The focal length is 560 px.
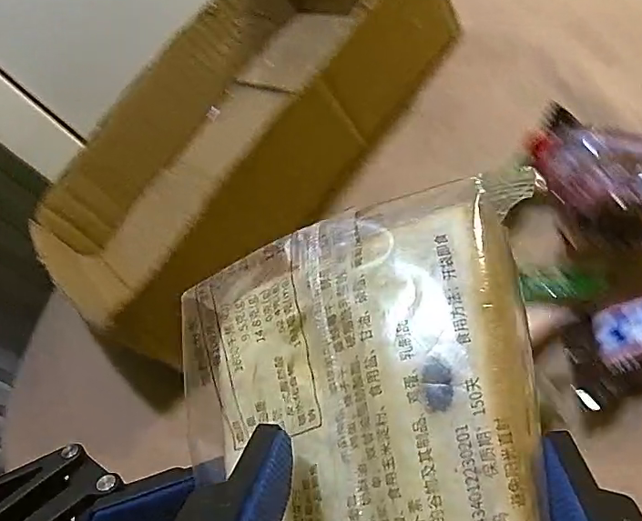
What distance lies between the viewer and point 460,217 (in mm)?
118

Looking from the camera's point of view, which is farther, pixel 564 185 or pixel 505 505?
pixel 564 185

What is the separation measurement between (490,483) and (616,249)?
0.366 feet

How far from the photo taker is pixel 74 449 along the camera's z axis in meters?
0.167

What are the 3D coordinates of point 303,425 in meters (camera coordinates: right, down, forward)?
(-0.004, 0.037, 0.121)

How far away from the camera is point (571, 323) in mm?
183

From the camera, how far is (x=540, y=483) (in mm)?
96

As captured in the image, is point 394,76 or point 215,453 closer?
point 215,453

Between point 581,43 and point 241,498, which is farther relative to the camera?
point 581,43

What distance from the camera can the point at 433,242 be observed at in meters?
0.119

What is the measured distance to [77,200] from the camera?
0.359 m

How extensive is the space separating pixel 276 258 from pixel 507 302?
59 millimetres

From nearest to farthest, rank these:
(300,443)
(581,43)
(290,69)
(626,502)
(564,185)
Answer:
(626,502) < (300,443) < (564,185) < (581,43) < (290,69)

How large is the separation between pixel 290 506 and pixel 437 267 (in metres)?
0.063

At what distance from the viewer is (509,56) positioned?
0.897 feet

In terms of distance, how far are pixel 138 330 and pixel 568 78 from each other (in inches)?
9.22

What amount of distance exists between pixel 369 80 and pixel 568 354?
6.47 inches

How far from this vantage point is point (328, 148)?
0.271 meters

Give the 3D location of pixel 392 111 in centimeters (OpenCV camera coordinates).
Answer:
(3.7, -8.0, 29.1)

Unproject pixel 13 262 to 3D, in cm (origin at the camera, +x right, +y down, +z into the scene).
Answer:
(-31.8, -0.3, 51.3)

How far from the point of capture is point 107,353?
0.330 metres

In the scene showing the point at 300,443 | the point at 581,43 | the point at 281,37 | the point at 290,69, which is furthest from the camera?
the point at 281,37

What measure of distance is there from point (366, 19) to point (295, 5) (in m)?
0.177
